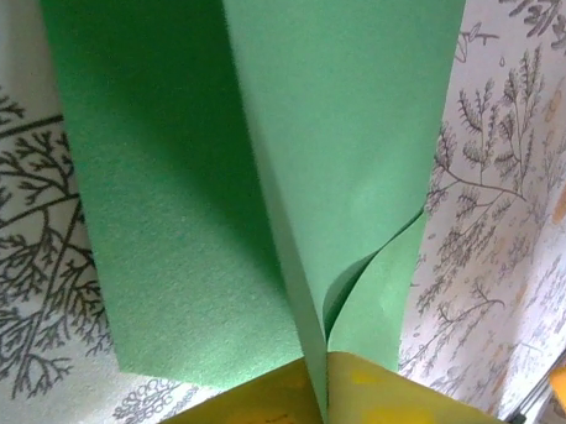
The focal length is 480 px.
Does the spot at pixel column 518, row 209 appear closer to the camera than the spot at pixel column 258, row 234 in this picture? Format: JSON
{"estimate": false}
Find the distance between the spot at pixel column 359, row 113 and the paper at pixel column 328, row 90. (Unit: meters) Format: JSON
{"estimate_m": 0.012}
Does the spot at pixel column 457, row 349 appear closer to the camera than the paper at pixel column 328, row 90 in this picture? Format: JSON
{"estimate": false}
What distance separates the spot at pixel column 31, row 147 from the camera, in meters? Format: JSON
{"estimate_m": 0.063}
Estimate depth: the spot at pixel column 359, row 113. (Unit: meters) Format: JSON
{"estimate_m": 0.104}
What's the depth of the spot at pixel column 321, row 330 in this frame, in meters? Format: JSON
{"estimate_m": 0.127}
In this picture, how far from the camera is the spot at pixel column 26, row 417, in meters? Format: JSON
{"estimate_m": 0.080}
